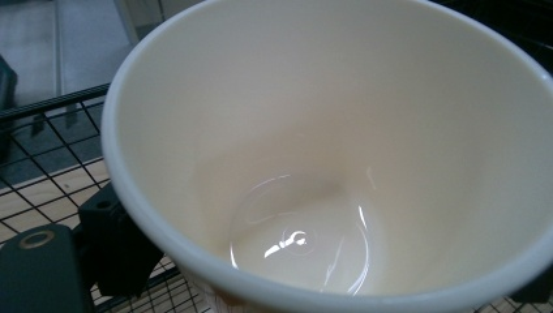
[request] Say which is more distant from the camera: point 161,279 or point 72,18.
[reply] point 72,18
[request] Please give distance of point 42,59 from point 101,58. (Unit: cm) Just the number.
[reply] 34
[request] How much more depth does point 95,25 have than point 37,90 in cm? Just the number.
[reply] 51
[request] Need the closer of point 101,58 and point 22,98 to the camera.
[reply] point 22,98
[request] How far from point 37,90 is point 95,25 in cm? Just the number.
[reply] 78
